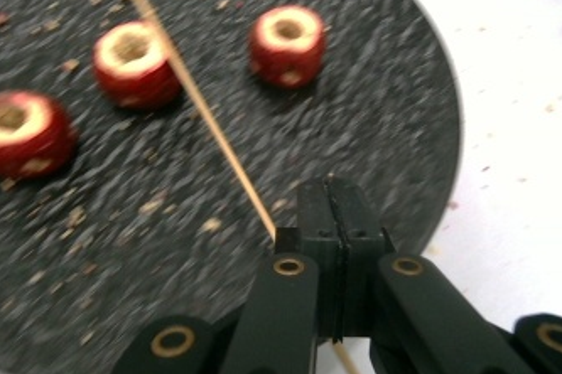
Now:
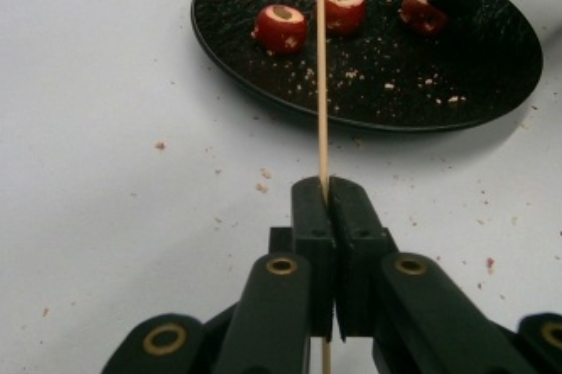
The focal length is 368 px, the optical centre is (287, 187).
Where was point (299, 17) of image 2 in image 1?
[42, 120]
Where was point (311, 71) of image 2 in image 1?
[78, 214]
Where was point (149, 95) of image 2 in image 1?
out of view
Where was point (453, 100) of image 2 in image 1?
hidden
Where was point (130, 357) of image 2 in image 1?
on the gripper
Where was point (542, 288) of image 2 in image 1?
out of view
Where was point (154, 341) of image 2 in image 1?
on the gripper
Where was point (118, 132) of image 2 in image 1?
out of view
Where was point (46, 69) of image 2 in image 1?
out of view
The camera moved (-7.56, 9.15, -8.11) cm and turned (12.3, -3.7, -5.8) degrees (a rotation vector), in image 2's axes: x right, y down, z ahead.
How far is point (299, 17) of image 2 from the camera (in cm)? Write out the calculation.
Match in image 1: (42, 120)
Lens distortion: small
With the camera's turn undone = (42, 120) rotated by (-12.3, 3.7, 5.8) degrees = (83, 179)
Disparity in x = 83 - 299 = -216 px
Pixels from centre = 83 - 287 = -204 px
Depth = (focal length * move right - pixels from centre * move ahead) / disparity = (368 * (-7.56) - (-204) * (-8.11)) / (-216) = (-2782.08 - 1654.44) / (-216) = -4436.52 / (-216) = 20.5 cm
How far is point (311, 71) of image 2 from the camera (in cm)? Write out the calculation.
Match in image 1: (78, 214)
Lens distortion: small
With the camera's turn undone = (78, 214) rotated by (-12.3, 3.7, 5.8) degrees = (97, 273)
Disparity in x = 97 - 311 = -214 px
Pixels from centre = 97 - 287 = -190 px
Depth = (focal length * move right - pixels from centre * move ahead) / disparity = (368 * (-7.56) - (-190) * (-8.11)) / (-214) = (-2782.08 - 1540.9) / (-214) = -4322.98 / (-214) = 20.2 cm
